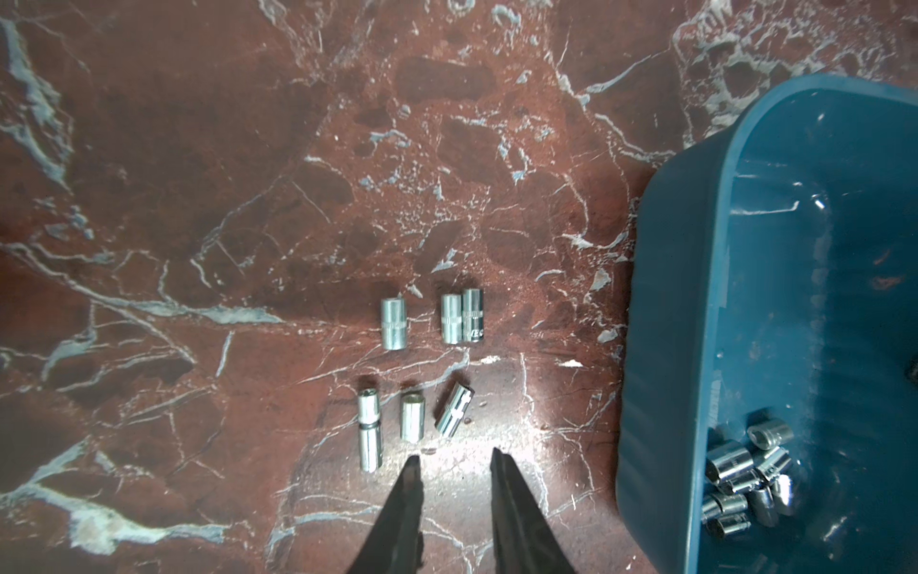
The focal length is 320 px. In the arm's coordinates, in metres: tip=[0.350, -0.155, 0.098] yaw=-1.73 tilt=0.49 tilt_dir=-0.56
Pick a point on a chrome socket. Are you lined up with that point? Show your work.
Chrome socket: pixel (460, 397)
Going straight down, the gripper lands at: (428, 381)
Offset right in the picture ≈ 0.016 m
Offset up in the picture ≈ -0.007 m
Picture right, in the arm's axes = (cos(yaw), sin(yaw)) = (cos(-1.73), sin(-1.73)) = (-0.159, -0.987)
Picture up, in the arm's axes = (-sin(yaw), cos(yaw)) = (0.987, -0.159)
Move = offset right × picture right + offset up × picture up = 0.016 × (-0.159, -0.987) + (-0.007) × (0.987, -0.159) = (-0.009, -0.015) m
Goal = tip + move = (0.350, -0.155) + (-0.009, -0.015) = (0.341, -0.170) m
Distance to move = √((-0.009)² + (-0.015)²) = 0.017 m
Lined up (within 0.02 m)? 0.017 < 0.02, so yes
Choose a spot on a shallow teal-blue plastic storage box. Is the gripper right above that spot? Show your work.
Shallow teal-blue plastic storage box: pixel (776, 281)
Going straight down, the gripper lands at: (428, 381)
Offset right in the picture ≈ 0.222 m
Offset up in the picture ≈ 0.050 m
Picture right, in the arm's axes = (cos(yaw), sin(yaw)) = (cos(-1.73), sin(-1.73)) = (-0.159, -0.987)
Picture up, in the arm's axes = (-sin(yaw), cos(yaw)) = (0.987, -0.159)
Move = offset right × picture right + offset up × picture up = 0.222 × (-0.159, -0.987) + 0.050 × (0.987, -0.159) = (0.014, -0.227) m
Goal = tip + move = (0.350, -0.155) + (0.014, -0.227) = (0.364, -0.382) m
Distance to move = √(0.014² + (-0.227)²) = 0.227 m
Lined up (within 0.02 m)? 0.227 ≥ 0.02, so no
